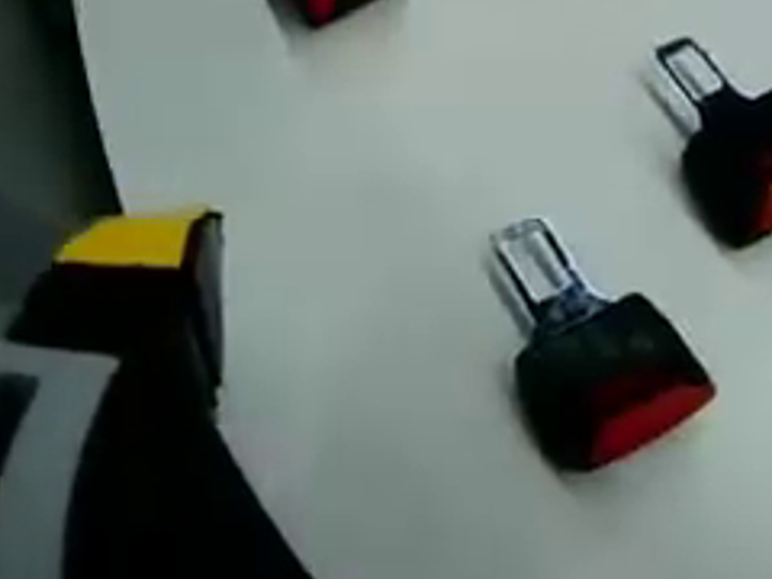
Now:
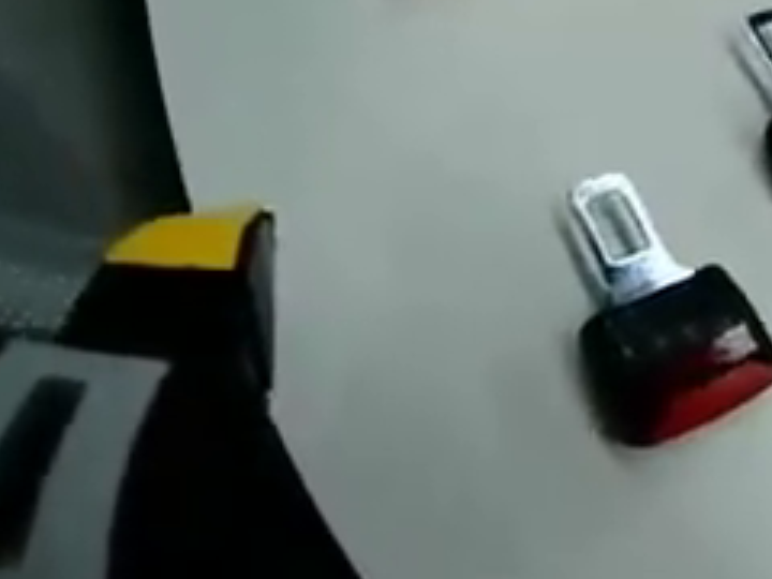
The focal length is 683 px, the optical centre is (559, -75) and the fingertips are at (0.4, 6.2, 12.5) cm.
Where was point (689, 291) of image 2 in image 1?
[615, 319]
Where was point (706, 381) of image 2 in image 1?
[639, 404]
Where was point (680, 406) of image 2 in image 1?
[616, 431]
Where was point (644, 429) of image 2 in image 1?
[583, 454]
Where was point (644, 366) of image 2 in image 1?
[578, 394]
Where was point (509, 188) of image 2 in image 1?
[437, 236]
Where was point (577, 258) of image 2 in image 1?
[505, 296]
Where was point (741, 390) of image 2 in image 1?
[674, 412]
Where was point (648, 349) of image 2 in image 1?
[580, 376]
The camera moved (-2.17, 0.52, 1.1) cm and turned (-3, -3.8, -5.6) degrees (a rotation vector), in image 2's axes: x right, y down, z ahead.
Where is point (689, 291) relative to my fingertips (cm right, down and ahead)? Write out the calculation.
Same point in image 1: (615, 319)
Lens distortion: too large to triangulate
Depth by eye ≈ 17.6 cm
Right of the camera ≈ 3.8 cm
Down from the camera ≈ 10.6 cm
Offset = (right, down, depth) - fingertips = (3.8, 10.6, 17.6) - (0.4, 6.2, 12.5) = (3.4, 4.4, 5.1) cm
Between the fingers? no
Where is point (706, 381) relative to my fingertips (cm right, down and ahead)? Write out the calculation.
Same point in image 1: (639, 404)
Lens distortion: too large to triangulate
Depth by eye ≈ 15.6 cm
Right of the camera ≈ 4.1 cm
Down from the camera ≈ 12.7 cm
Offset = (right, down, depth) - fingertips = (4.1, 12.7, 15.6) - (0.4, 6.2, 12.5) = (3.7, 6.5, 3.1) cm
Between the fingers? no
